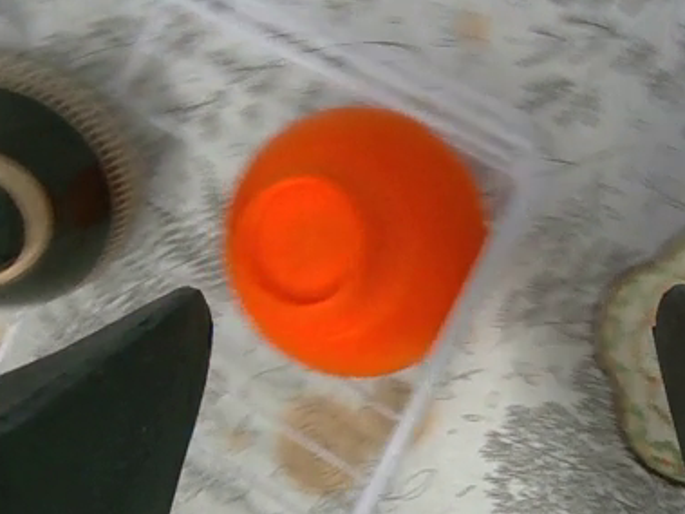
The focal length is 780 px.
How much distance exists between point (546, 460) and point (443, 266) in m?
0.104

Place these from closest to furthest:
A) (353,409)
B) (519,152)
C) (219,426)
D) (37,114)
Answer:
(37,114), (519,152), (353,409), (219,426)

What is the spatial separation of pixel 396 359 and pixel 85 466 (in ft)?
0.692

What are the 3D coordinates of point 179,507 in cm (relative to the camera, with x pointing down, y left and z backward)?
(12.1, 7.7, -39.9)

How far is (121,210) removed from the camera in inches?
13.57

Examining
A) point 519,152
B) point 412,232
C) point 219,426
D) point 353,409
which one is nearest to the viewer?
point 412,232

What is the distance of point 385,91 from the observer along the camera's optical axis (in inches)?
14.02

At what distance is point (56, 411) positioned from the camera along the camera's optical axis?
96 mm

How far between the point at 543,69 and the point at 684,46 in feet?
0.195

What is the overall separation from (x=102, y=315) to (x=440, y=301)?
20.0cm

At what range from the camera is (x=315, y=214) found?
28.0 centimetres

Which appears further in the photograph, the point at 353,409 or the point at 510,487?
the point at 353,409

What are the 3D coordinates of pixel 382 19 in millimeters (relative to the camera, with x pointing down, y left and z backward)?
(-110, -19, -357)

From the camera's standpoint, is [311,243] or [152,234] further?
[152,234]

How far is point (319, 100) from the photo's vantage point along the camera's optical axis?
1.210 ft

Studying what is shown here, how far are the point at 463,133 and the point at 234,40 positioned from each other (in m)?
0.126

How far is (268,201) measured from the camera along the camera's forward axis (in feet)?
0.934

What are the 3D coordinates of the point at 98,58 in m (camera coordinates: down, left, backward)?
(-0.103, 0.125, -0.416)

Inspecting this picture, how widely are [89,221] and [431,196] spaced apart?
14.0cm

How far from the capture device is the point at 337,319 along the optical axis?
281mm

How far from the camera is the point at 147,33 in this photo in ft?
1.327

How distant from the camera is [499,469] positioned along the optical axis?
33.8 centimetres

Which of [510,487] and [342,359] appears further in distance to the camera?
[510,487]
